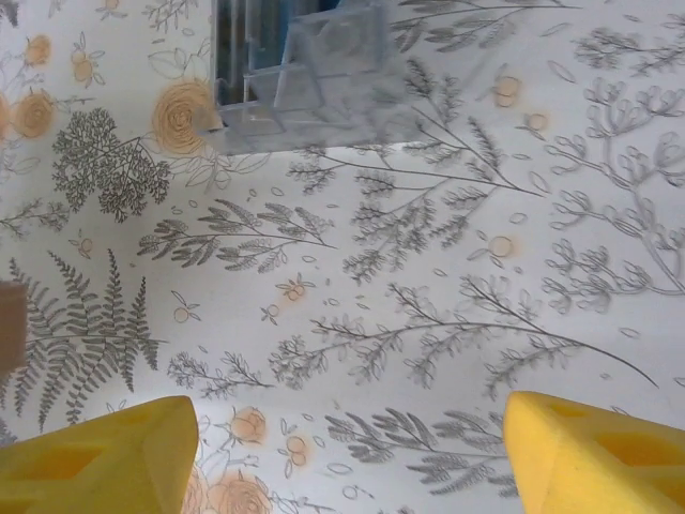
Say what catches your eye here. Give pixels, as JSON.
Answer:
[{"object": "clear rack", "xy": [310, 86]}]

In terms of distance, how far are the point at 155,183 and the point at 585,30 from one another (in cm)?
21.7

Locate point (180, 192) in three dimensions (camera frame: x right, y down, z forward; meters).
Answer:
(-0.087, -0.034, 0.220)

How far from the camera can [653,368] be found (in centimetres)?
16.0

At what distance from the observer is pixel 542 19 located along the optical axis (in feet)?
0.581

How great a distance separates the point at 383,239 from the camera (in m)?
0.191

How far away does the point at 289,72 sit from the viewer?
0.415ft

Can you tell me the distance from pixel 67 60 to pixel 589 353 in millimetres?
315

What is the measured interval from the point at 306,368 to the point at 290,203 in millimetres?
79

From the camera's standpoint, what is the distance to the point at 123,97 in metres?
0.233

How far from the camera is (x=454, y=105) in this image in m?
0.185

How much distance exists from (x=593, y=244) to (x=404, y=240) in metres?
0.077

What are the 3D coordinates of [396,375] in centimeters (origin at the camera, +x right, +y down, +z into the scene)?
(2.3, 5.3, 18.6)

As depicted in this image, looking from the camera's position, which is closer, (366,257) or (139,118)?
(366,257)

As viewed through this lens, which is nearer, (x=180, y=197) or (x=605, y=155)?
(x=605, y=155)

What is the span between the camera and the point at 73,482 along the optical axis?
6.0 centimetres

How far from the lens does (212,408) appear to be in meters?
0.209

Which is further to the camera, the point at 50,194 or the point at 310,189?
the point at 50,194
